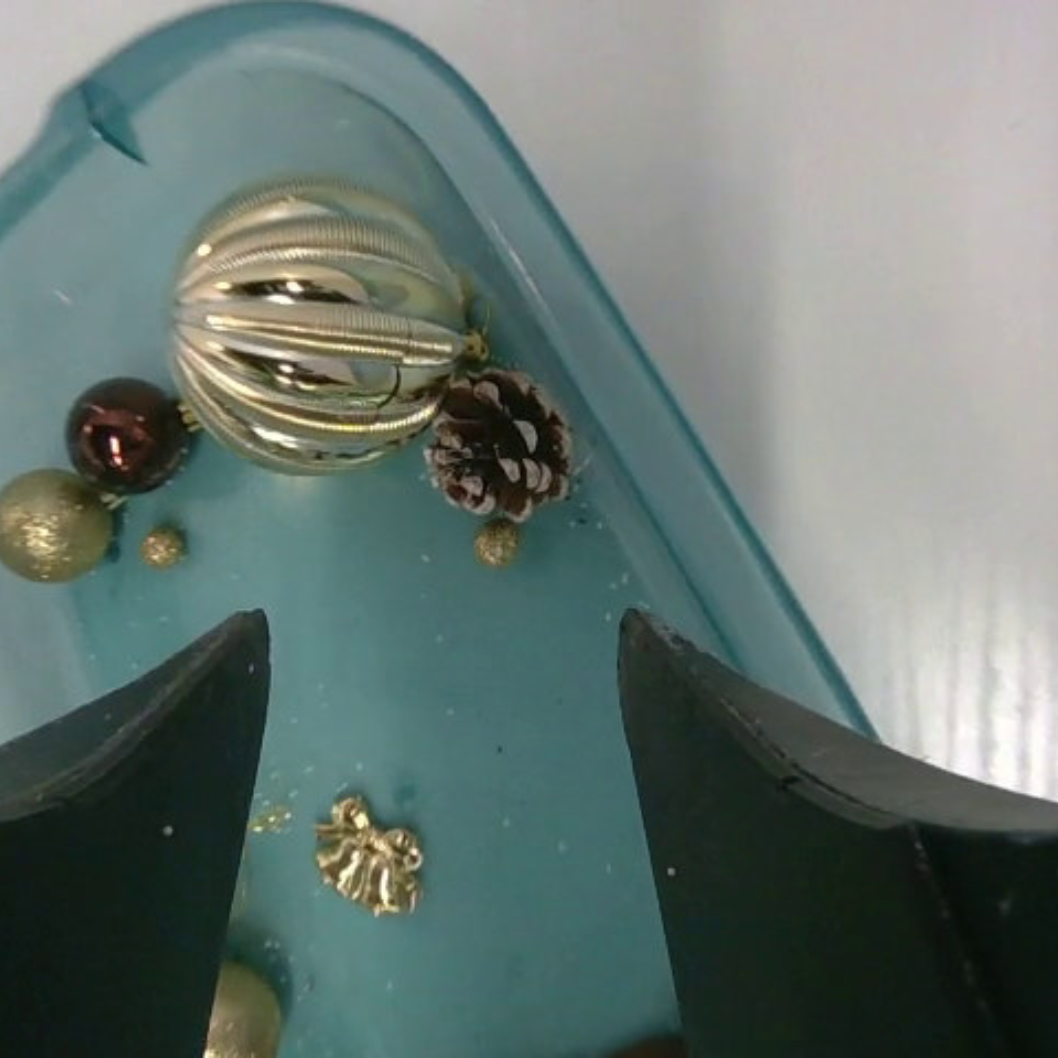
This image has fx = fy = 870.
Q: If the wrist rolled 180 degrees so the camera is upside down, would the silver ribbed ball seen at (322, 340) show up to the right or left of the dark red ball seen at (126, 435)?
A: left
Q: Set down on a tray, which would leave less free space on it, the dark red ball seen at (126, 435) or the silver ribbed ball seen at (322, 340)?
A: the silver ribbed ball
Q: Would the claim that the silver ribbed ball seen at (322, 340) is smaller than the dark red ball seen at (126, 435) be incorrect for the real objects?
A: yes
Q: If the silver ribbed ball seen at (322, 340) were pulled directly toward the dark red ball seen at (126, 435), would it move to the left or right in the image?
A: left
